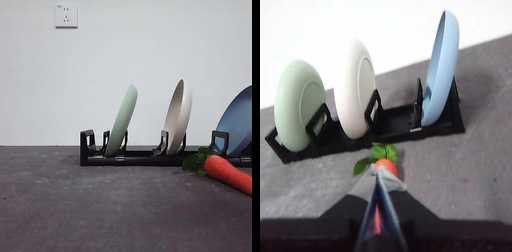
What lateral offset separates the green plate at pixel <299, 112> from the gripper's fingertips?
150 millimetres left
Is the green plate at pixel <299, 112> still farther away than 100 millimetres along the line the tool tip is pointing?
yes
